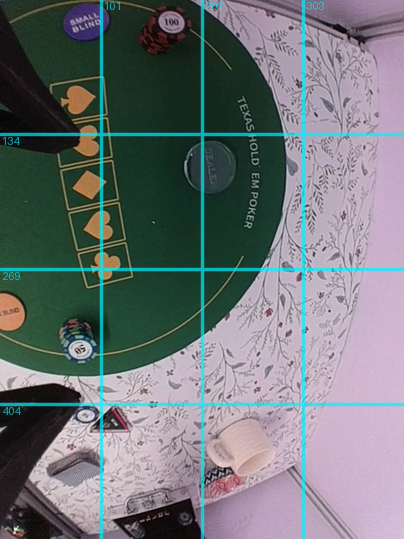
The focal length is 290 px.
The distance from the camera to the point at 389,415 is 46 centimeters.
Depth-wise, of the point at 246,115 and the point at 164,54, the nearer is the point at 164,54.
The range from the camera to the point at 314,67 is 32 centimeters.
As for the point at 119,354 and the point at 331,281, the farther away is the point at 331,281.
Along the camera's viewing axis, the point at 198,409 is 45 centimeters out.
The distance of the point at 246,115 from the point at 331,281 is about 31 centimeters.
